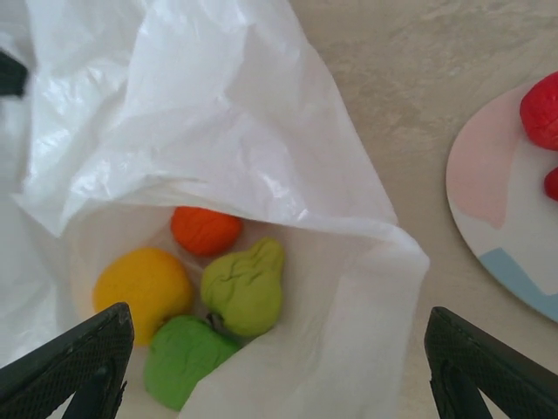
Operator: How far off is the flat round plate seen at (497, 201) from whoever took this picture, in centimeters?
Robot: I'd estimate 29.0 centimeters.
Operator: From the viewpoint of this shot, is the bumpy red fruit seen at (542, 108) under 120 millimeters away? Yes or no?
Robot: no
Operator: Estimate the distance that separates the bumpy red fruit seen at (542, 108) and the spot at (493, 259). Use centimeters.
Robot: Close to 12.7 centimeters.
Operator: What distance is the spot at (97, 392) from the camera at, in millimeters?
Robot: It's 78 millimeters away.
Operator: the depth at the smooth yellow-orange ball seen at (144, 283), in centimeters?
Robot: It's about 26.9 centimeters away.
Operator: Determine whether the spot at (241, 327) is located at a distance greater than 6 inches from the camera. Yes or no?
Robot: yes
